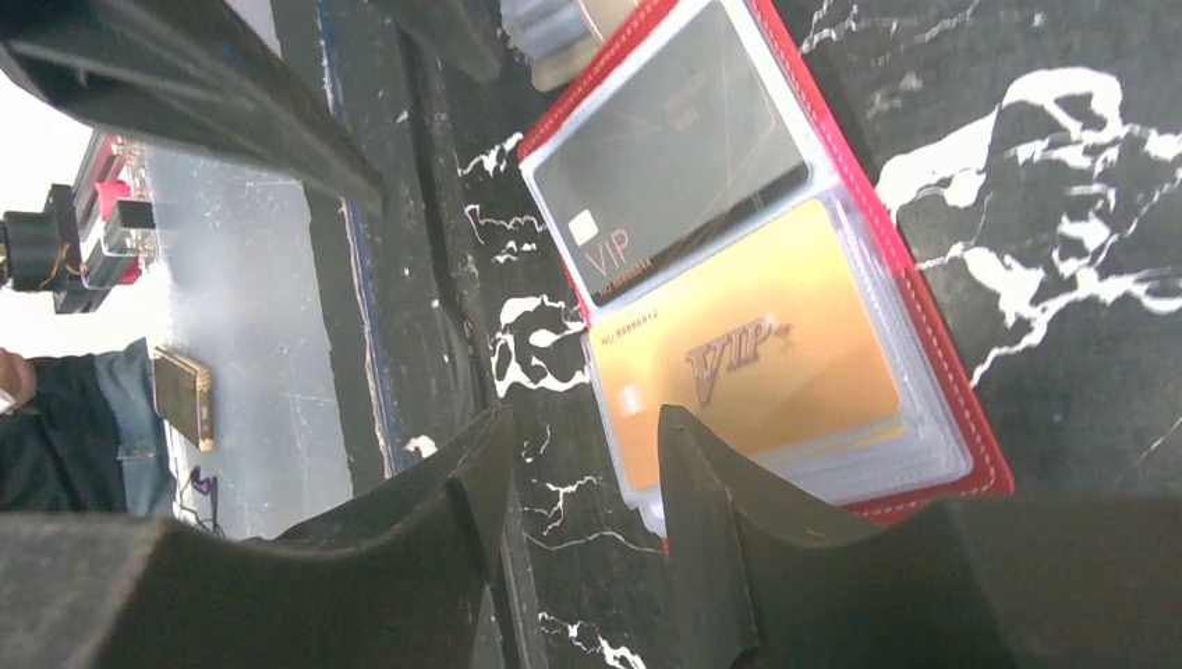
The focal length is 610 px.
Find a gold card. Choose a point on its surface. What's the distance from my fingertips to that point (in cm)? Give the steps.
Where the fingertips would meet: at (584, 418), depth: about 14.9 cm
Gold card: at (745, 344), depth: about 15.8 cm
Forward = object depth - fingertip depth = 15.8 - 14.9 = 0.9 cm
Right of the fingertips: about 4.2 cm
Down from the fingertips: about -1.8 cm
Total distance = sqrt(forward^2 + right^2 + down^2) = sqrt(0.9^2 + 4.2^2 + (-1.8)^2) = 4.7 cm
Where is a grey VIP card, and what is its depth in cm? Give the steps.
Pixel: (679, 156)
Edges: (618, 87), (709, 240)
Apparent size = sqrt((709 - 618)^2 + (240 - 87)^2) = 178 px
True size: about 5.4 cm
Distance = focal length * true size / apparent size = 610 * 5.4 / 178 = 18.5 cm
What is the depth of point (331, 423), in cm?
37.8
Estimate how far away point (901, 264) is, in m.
0.148
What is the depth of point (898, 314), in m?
0.141
